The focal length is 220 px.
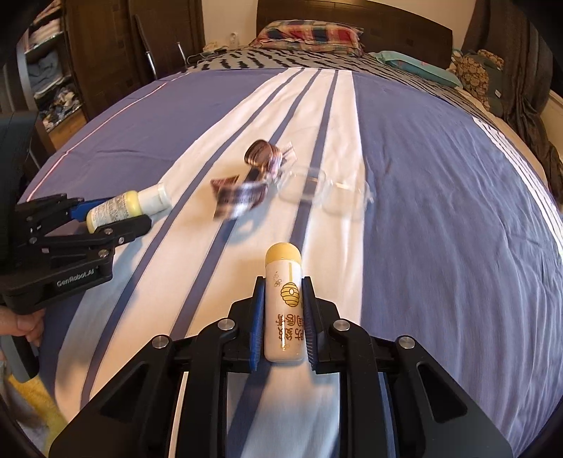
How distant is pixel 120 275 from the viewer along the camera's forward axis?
13.1cm

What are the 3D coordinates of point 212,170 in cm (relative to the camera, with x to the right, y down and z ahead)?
(-6.8, -6.1, 20.2)

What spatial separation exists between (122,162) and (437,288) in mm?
371

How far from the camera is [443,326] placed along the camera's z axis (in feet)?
0.326

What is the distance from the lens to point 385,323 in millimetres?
107

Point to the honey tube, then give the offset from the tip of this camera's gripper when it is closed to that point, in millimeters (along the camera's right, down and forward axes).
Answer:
(284, 310), offset (1, 0, -32)

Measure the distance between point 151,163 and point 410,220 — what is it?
279 mm

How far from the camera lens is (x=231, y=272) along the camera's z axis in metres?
0.135

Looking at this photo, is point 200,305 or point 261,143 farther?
point 261,143

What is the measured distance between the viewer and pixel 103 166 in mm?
232

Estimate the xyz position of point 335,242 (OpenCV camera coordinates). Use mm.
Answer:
(37, 7, 145)

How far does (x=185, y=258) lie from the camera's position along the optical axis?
0.142m

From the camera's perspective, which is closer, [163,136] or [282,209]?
[282,209]

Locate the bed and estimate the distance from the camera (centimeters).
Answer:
[440, 229], 14.8 centimeters

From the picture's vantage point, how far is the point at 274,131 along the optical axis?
0.817 feet

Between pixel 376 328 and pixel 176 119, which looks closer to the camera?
pixel 376 328

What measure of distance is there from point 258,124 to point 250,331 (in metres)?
0.264

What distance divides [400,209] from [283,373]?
151 millimetres

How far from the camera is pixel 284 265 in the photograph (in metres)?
0.115
